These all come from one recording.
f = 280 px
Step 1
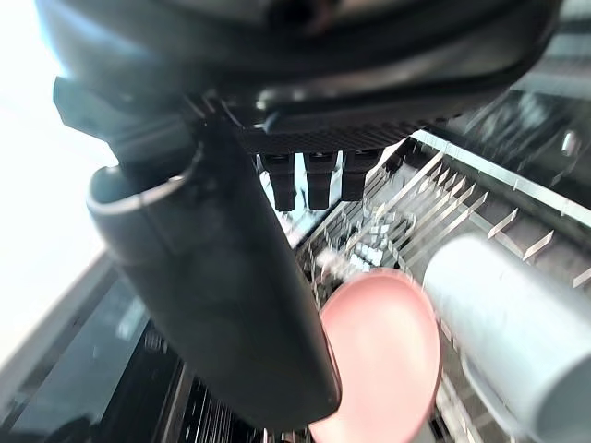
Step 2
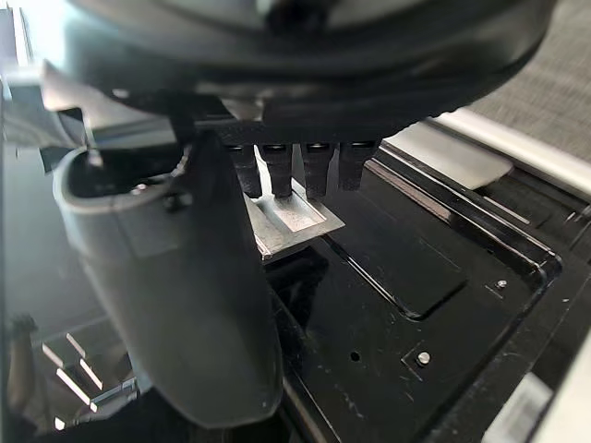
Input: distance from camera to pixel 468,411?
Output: around 4.3 in
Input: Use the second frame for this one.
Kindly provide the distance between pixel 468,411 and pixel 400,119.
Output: around 4.6 in
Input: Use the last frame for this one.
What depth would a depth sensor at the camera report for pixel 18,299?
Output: around 5.4 in
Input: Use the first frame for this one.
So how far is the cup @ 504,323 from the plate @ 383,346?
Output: around 7.1 in
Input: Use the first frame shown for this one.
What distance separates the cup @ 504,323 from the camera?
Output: around 6.3 in
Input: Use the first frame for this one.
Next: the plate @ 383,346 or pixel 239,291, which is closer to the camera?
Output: pixel 239,291
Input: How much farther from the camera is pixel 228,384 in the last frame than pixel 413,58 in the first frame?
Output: 1.0 in
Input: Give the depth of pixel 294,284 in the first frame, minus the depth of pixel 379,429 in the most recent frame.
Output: -1.6 in
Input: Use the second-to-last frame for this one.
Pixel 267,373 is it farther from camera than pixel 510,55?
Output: yes
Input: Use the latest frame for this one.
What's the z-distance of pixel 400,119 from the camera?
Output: around 2.4 in
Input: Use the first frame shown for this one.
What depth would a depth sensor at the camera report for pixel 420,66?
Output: around 1.8 in
